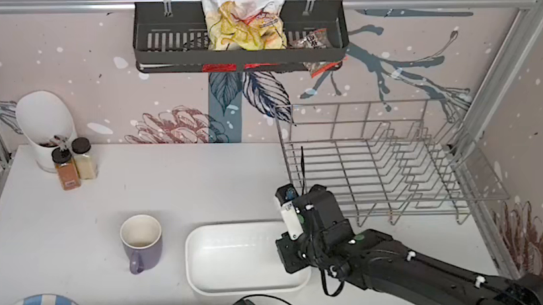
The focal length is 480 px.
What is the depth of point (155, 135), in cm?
125.8
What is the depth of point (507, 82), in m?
1.081
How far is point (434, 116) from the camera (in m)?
1.225
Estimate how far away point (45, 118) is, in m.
1.121
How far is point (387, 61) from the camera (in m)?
1.121
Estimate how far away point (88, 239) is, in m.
1.086
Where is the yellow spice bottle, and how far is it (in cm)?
(88, 167), 114.7 cm
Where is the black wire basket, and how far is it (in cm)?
(167, 39), 95.2 cm
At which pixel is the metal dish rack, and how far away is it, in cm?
(396, 162), 112.9 cm
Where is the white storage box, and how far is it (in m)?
(222, 257), 1.034 m
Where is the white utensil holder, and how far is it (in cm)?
(48, 121), 112.9 cm
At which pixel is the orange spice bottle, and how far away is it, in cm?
(70, 177), 113.0 cm
